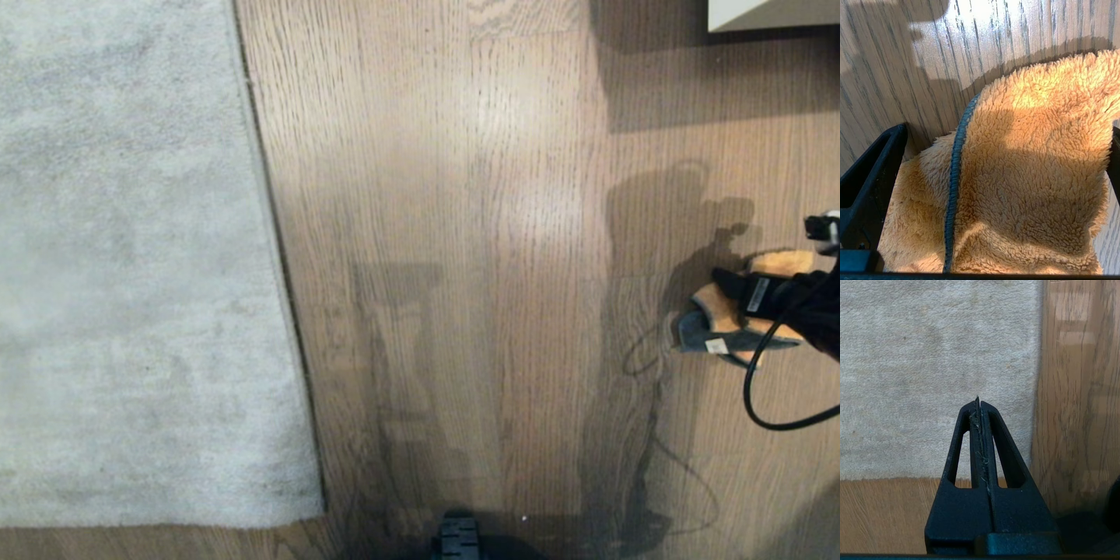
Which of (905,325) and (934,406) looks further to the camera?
(934,406)

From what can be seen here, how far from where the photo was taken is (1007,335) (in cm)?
41.9

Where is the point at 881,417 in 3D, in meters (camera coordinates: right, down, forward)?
(-0.185, -0.005, 0.461)

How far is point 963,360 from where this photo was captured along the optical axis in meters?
0.43

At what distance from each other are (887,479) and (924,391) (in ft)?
0.71

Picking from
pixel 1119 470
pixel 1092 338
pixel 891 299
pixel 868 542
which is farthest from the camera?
pixel 868 542

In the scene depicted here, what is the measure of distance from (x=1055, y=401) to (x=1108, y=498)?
26.4 centimetres

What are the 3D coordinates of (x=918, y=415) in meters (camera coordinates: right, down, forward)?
(-0.114, -0.009, 0.462)

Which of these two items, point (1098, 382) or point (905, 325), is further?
point (1098, 382)

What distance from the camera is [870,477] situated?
20.06 inches

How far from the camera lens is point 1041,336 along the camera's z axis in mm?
430

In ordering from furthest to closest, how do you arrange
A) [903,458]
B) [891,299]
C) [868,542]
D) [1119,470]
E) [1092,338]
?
[868,542]
[1119,470]
[903,458]
[1092,338]
[891,299]

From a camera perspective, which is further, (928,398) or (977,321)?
(928,398)

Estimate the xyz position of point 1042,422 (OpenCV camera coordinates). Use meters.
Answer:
(0.117, 0.004, 0.494)

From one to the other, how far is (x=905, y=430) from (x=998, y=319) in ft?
0.85

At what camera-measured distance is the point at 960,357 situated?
1.405 feet

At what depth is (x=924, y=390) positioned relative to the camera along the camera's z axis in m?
0.45

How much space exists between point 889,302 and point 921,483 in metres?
0.35

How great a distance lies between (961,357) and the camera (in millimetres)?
429

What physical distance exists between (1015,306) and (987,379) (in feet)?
0.40

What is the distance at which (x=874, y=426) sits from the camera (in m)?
0.47

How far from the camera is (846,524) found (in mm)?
571

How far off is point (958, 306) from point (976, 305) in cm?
2.8
